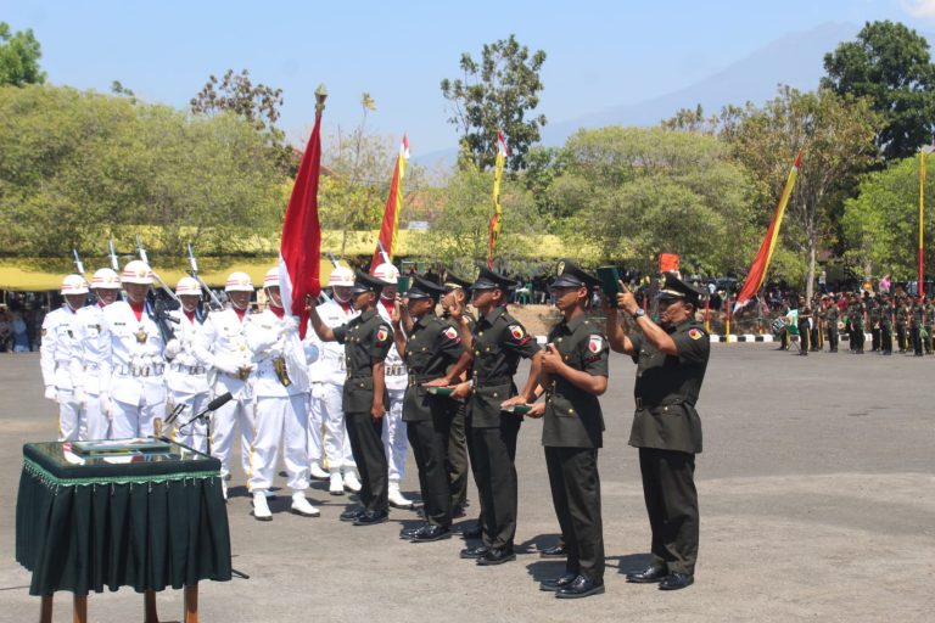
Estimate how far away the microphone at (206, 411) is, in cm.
742.8
